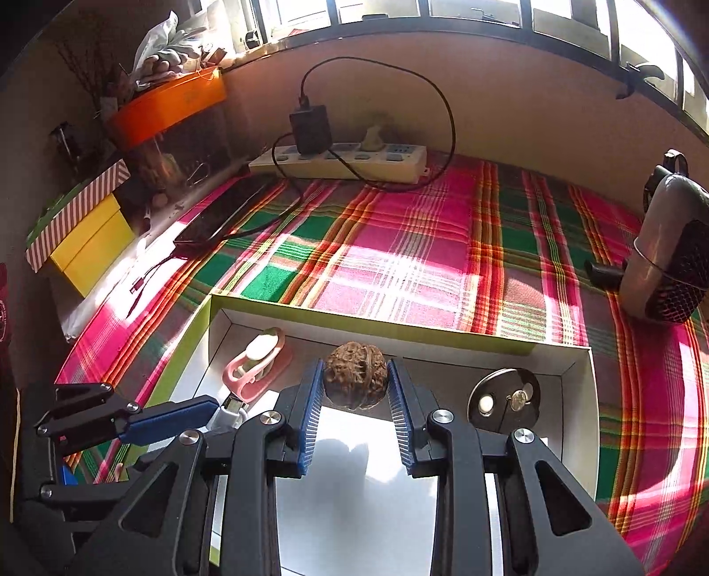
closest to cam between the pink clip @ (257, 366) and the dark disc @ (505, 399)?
dark disc
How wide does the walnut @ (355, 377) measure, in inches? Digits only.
1.0
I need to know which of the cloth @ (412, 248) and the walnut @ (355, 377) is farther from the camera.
cloth
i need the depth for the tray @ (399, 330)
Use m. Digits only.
0.142
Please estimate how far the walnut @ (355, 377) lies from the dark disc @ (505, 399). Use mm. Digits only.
79
